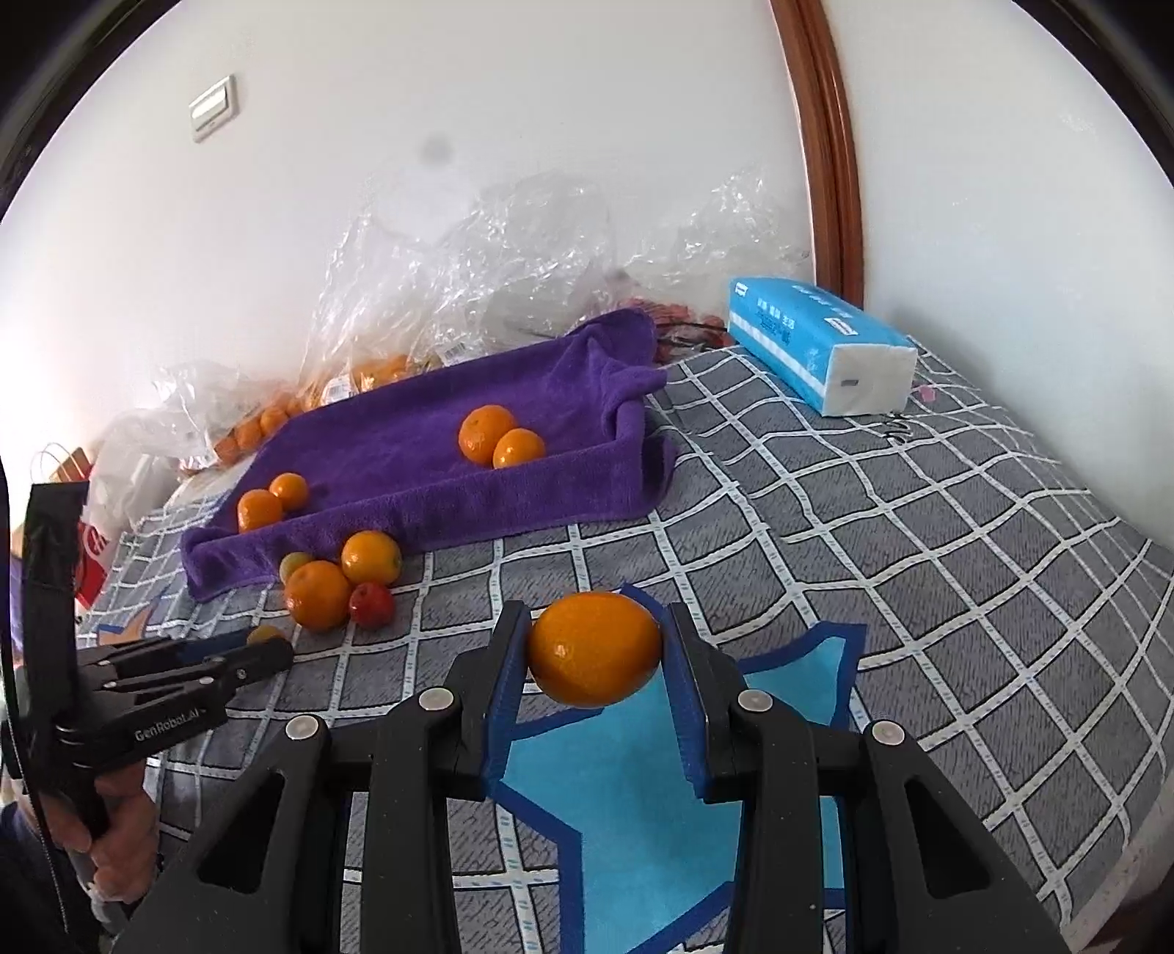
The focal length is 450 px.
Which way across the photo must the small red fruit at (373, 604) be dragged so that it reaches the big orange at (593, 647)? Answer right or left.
right
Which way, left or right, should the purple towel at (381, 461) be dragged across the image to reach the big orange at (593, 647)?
right
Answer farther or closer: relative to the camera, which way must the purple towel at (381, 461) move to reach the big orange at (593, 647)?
closer
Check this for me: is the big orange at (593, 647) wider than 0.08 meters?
no
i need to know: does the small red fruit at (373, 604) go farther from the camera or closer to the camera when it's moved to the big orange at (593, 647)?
closer
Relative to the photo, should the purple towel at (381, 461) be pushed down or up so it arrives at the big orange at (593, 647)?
down
